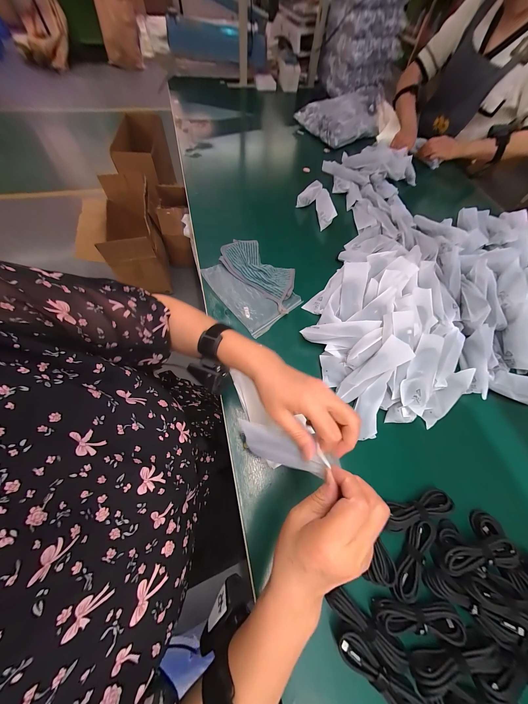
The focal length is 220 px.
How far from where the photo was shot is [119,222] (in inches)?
59.01

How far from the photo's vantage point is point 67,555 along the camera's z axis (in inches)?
5.88

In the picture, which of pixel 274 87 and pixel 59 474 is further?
pixel 274 87

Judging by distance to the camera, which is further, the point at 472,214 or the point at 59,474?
the point at 472,214

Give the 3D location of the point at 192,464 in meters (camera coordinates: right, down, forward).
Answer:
(-0.084, 0.131, 0.259)

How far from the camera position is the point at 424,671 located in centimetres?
25.9

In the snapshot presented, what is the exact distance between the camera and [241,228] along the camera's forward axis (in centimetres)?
96.3

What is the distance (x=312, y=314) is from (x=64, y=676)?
0.518 metres

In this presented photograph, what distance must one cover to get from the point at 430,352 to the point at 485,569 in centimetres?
31.4

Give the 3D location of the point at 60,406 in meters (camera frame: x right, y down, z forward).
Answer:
(-0.157, 0.042, 0.171)

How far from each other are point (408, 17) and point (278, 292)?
1.211 metres

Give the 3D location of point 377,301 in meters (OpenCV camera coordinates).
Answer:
(0.217, -0.096, 0.425)

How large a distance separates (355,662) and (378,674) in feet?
0.090

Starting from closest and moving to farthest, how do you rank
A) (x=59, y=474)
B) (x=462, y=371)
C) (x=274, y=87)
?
(x=59, y=474) < (x=462, y=371) < (x=274, y=87)

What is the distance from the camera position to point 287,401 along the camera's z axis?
0.235 meters

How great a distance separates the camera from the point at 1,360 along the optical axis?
14.9 centimetres

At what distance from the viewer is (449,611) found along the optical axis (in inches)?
11.22

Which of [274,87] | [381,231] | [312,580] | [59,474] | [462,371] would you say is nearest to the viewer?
[59,474]

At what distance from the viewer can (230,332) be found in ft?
1.041

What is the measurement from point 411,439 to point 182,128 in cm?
124.6

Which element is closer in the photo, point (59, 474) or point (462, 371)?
point (59, 474)

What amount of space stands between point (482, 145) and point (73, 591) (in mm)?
1266

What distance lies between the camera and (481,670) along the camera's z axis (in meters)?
0.259
